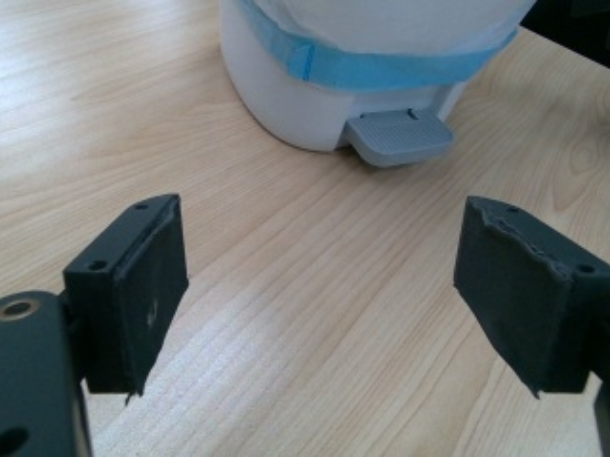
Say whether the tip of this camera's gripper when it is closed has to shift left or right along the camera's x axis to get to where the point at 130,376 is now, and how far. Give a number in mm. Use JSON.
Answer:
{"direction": "left", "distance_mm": 35}

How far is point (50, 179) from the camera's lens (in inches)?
9.09

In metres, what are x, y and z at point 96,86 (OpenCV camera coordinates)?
(-0.148, -0.100, 0.288)

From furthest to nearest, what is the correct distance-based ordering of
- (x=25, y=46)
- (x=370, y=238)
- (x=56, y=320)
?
1. (x=25, y=46)
2. (x=370, y=238)
3. (x=56, y=320)

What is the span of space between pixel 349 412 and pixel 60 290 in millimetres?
146

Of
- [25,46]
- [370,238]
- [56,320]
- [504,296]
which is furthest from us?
[25,46]

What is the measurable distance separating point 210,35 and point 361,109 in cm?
17.7

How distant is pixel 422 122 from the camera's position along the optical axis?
278mm

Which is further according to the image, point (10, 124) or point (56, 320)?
point (10, 124)

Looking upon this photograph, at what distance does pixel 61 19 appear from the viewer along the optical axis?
1.091 feet

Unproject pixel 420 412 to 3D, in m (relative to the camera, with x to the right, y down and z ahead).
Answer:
(0.052, 0.084, 0.189)

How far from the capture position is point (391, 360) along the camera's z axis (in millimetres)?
202

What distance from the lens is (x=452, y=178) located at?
11.71 inches

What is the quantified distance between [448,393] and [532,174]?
200mm

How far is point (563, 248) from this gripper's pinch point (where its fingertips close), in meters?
0.056

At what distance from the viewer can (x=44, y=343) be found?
0.204ft

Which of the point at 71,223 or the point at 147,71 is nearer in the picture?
the point at 71,223

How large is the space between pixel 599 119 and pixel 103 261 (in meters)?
0.460

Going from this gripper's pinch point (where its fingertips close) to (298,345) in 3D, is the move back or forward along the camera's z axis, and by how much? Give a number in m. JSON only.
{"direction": "forward", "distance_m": 0.090}

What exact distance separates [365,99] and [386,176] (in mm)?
55

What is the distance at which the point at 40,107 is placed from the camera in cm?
26.5

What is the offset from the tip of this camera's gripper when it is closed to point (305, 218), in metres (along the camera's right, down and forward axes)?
(-0.002, -0.002, 0.141)

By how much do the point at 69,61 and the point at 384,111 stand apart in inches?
9.16

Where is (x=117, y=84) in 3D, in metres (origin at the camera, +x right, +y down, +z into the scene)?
(-0.136, -0.104, 0.294)

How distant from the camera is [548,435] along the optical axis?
0.634ft

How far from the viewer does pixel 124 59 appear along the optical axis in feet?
1.031

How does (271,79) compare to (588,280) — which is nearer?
(588,280)
